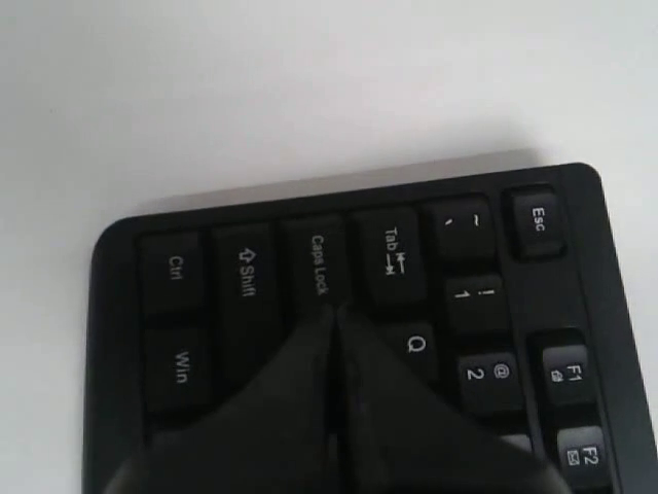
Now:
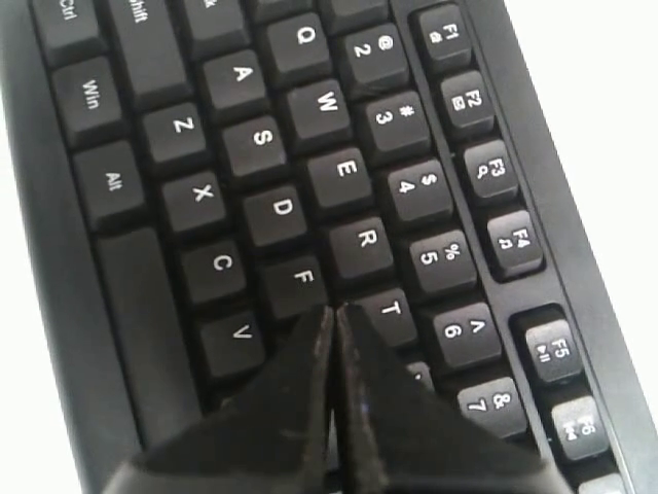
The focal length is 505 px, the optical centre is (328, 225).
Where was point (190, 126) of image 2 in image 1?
hidden
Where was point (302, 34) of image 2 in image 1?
[412, 342]
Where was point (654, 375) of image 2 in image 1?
out of view
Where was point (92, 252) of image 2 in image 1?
out of view
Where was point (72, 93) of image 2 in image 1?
[163, 359]
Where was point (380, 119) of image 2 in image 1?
hidden
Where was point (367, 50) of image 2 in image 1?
[480, 375]
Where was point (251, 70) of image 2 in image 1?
hidden
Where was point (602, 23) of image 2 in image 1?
out of view
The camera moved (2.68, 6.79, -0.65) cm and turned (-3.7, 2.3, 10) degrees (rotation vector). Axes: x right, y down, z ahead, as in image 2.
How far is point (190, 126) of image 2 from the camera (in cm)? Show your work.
Match in image 1: hidden, so can't triangulate
Estimated depth ≈ 13.3 cm
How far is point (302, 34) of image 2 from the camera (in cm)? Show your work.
Match in image 1: (412, 342)
Lens distortion: small
With the camera's turn undone = (412, 342) rotated by (3.7, -2.3, -10) degrees = (406, 293)
Parallax in y = 293 - 34 = 259 px
Pixels from centre = 293 - 225 = 68 px
Depth = (focal length × move down - pixels from centre × move ahead) / parallax = (505 × 6.79 - 68 × (-0.65)) / 259 = (3428.95 - (-44.2)) / 259 = 3473.15 / 259 = 13.4 cm
